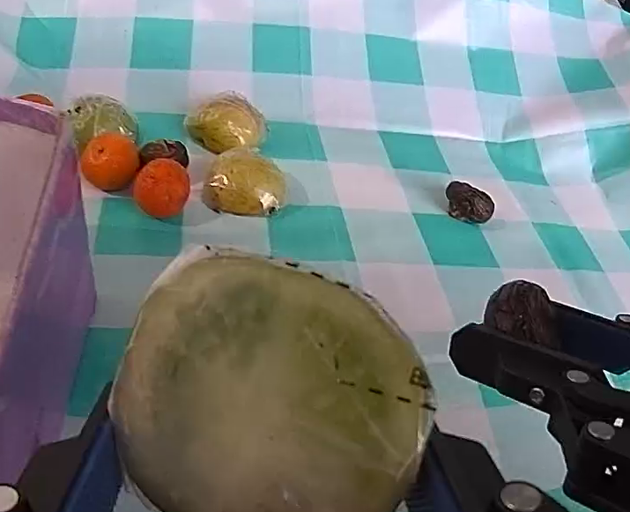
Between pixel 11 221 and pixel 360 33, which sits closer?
pixel 11 221

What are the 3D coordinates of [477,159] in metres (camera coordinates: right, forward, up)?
(0.157, 0.502, 0.092)

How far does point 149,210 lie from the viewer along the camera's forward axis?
1.125ft

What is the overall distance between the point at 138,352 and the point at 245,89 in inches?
16.85

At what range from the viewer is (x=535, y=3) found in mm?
547

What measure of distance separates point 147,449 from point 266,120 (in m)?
0.414

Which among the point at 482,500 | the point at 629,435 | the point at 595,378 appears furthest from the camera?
the point at 595,378

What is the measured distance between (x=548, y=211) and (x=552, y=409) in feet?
1.195

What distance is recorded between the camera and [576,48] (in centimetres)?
55.6

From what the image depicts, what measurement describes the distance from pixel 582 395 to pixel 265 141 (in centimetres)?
36.2

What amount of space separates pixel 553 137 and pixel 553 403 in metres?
0.443

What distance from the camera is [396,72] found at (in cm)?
52.1

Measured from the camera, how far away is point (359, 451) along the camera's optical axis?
89mm

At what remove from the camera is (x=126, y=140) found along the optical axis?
360 mm

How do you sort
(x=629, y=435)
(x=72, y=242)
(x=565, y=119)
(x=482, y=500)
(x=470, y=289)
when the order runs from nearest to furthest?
1. (x=482, y=500)
2. (x=629, y=435)
3. (x=72, y=242)
4. (x=470, y=289)
5. (x=565, y=119)

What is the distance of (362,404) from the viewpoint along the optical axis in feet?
0.302

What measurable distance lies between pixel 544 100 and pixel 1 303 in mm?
542

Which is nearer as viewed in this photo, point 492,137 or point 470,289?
point 470,289

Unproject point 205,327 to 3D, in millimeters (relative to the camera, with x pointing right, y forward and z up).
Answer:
(-18, 90, -12)

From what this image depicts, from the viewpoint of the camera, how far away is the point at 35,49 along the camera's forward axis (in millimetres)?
438

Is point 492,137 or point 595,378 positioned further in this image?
point 492,137

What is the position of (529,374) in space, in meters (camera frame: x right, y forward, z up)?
(0.067, 0.156, -0.036)

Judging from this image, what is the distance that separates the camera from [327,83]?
19.79 inches
